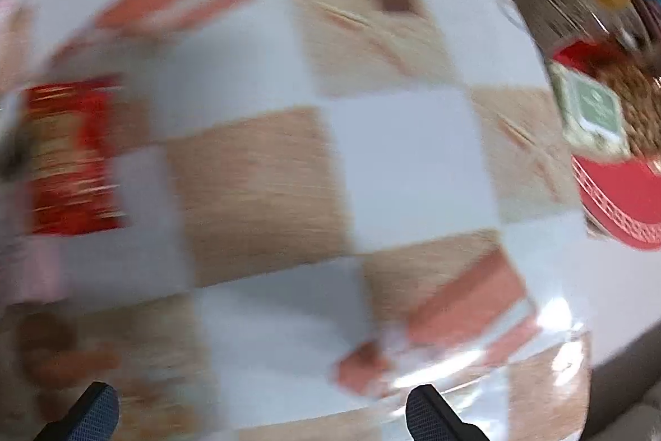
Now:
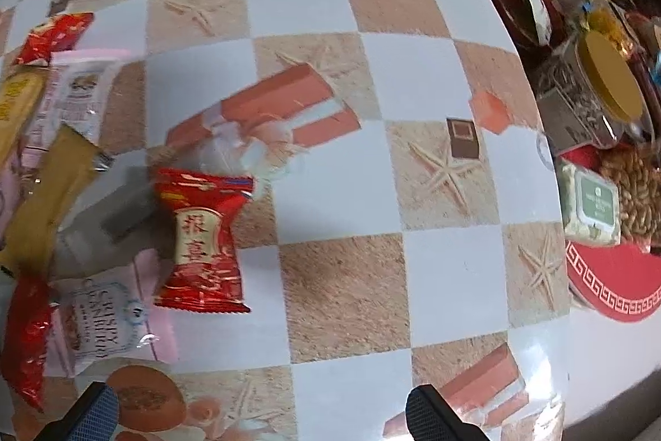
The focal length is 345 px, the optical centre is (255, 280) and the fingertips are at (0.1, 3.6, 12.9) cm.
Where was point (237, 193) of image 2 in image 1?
[97, 91]
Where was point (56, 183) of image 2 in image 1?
out of view
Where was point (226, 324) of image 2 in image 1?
[112, 247]
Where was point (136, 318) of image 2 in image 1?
[17, 254]
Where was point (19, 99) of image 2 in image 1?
out of view
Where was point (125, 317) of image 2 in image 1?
[9, 256]
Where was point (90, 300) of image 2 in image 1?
out of view
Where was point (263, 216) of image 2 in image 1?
[141, 113]
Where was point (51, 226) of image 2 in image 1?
out of view
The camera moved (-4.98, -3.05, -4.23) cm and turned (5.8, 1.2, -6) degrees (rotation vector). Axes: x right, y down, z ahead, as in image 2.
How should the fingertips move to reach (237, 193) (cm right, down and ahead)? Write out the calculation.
In image 1: (97, 91)
Lens distortion: too large to triangulate
Estimated depth ≈ 16.8 cm
Right of the camera = (x − centre x) × depth / focal length = (237 − 255) × 16.8 / 345 = -0.9 cm
Down from the camera = (y − centre y) × depth / focal length = (193 − 280) × 16.8 / 345 = -4.2 cm
From the fingertips = (right, down, depth) − fingertips = (-0.9, -4.2, 16.8) − (0.1, 3.6, 12.9) = (-1.0, -7.8, 3.9) cm
Would closing now pinch that exact spot? no
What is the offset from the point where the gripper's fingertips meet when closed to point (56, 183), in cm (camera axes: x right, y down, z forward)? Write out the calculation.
In image 1: out of view, so can't triangulate
Estimated depth ≈ 17.9 cm
Right of the camera ≈ -12.1 cm
Down from the camera ≈ -5.9 cm
From the fingertips = (right, down, depth) − fingertips = (-12.1, -5.9, 17.9) − (0.1, 3.6, 12.9) = (-12.2, -9.5, 5.0) cm
Would closing now pinch that exact spot? no
